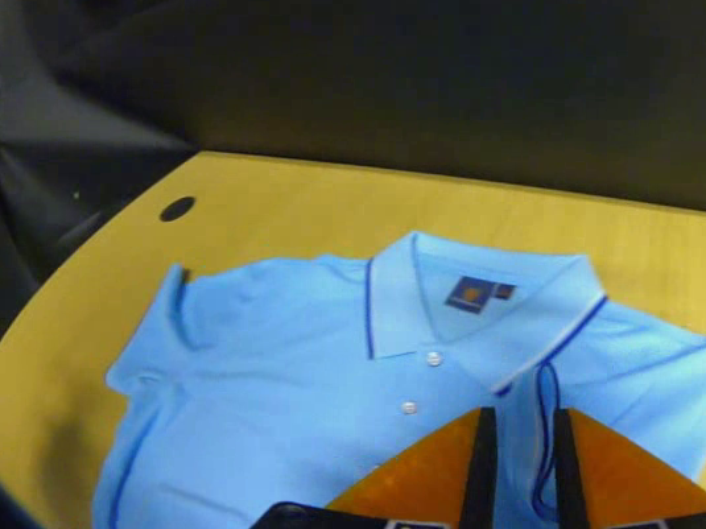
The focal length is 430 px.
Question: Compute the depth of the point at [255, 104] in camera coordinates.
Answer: About 16.8 in from the camera.

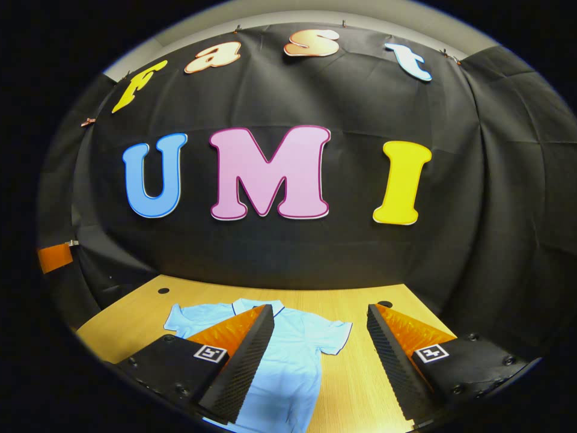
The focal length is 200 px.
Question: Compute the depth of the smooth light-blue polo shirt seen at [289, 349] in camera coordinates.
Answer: About 13.8 in from the camera.

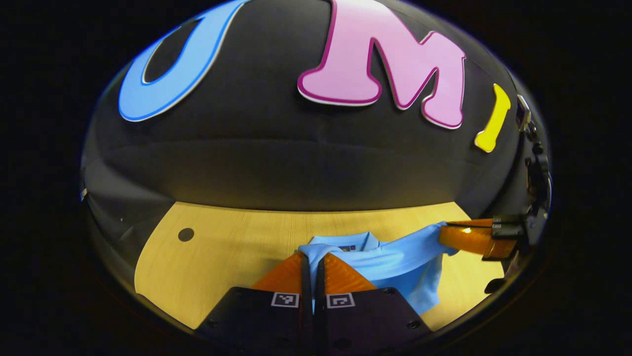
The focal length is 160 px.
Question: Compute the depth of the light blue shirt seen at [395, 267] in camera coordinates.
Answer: About 6.0 in from the camera.

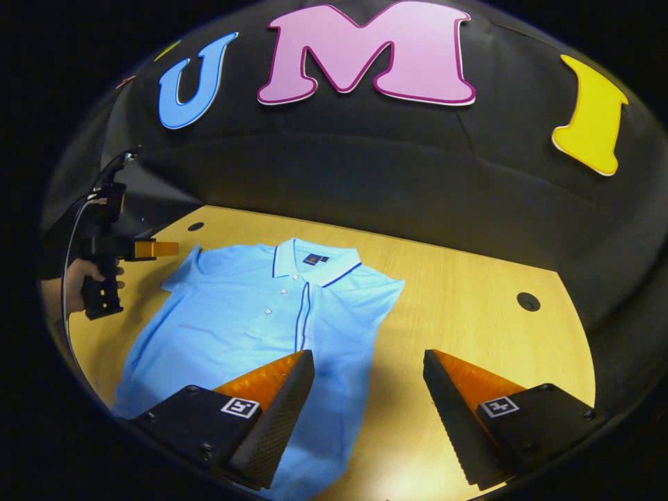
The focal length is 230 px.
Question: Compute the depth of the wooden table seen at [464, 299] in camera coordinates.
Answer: About 12.5 in from the camera.

